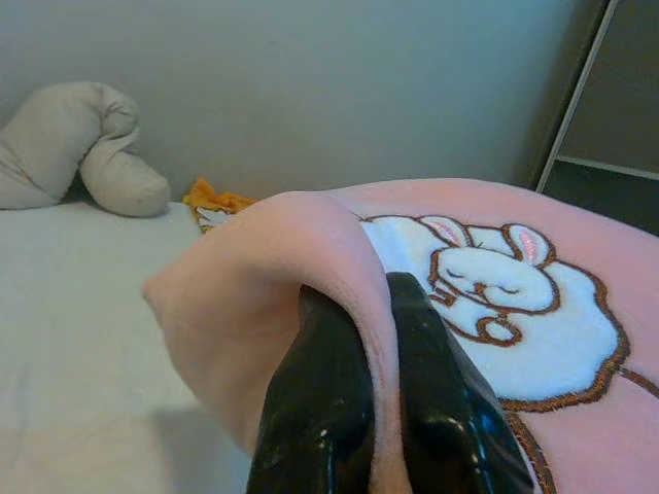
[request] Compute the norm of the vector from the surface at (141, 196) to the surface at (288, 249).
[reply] About 38.7 in.
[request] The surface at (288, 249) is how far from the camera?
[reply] About 3.3 in.
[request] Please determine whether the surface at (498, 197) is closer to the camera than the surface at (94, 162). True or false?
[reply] True.
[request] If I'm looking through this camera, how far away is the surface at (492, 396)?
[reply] About 2.4 in.
